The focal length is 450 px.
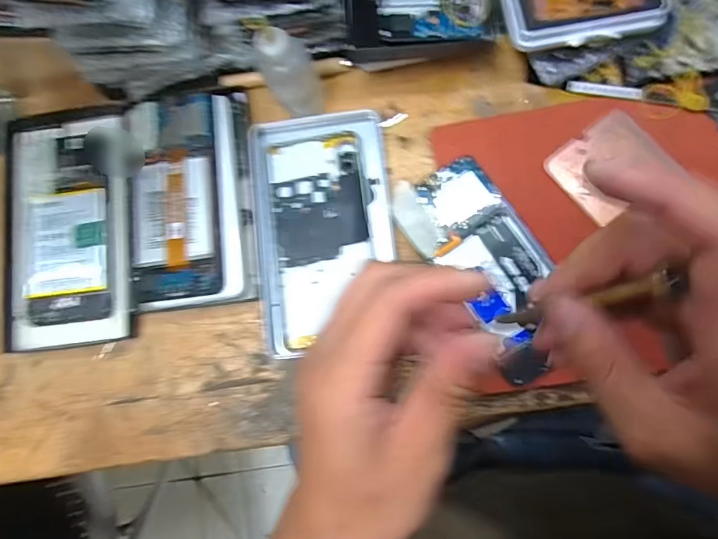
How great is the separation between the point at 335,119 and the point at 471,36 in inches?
4.40

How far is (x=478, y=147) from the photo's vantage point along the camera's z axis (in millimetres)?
343

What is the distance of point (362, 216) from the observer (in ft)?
1.107

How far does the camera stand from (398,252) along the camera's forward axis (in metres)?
0.340

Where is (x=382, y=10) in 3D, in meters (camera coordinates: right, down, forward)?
(0.016, -0.178, 0.310)

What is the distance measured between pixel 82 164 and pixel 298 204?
7.13 inches

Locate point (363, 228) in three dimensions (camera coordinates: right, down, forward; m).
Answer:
(0.003, -0.031, 0.335)

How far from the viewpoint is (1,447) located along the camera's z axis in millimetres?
348

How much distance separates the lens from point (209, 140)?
34.9cm

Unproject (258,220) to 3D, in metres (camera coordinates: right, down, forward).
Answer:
(-0.077, -0.037, 0.345)

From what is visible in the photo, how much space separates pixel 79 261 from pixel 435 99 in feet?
1.006

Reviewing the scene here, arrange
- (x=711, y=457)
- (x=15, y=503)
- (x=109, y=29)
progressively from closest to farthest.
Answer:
(x=711, y=457) < (x=109, y=29) < (x=15, y=503)

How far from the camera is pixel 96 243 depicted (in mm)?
354

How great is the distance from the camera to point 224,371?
0.342 meters

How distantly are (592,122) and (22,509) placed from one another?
807 mm

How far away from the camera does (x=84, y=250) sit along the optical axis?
0.355 metres

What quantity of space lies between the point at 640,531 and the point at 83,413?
41.0cm

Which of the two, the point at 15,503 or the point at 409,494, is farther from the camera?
the point at 15,503

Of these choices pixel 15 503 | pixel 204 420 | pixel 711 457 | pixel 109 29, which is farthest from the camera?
pixel 15 503

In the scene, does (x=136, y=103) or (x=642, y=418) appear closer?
(x=642, y=418)

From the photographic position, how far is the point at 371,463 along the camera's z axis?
0.175m

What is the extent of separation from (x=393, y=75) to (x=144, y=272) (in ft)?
0.811

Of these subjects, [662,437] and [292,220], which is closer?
[662,437]
